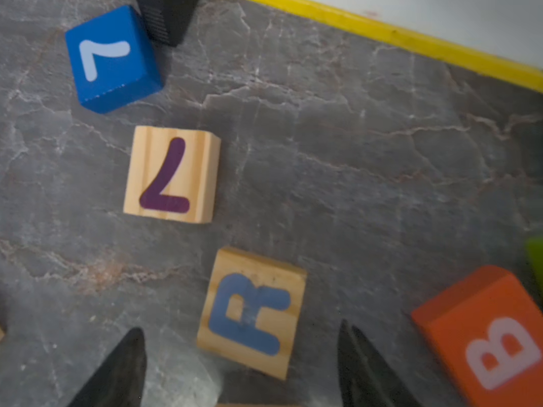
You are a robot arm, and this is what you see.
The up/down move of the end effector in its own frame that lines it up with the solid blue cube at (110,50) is 0.064 m up.
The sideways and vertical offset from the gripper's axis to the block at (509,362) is 0.074 m to the right and 0.001 m down.
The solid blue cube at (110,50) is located 0.106 m from the end effector's fingertips.
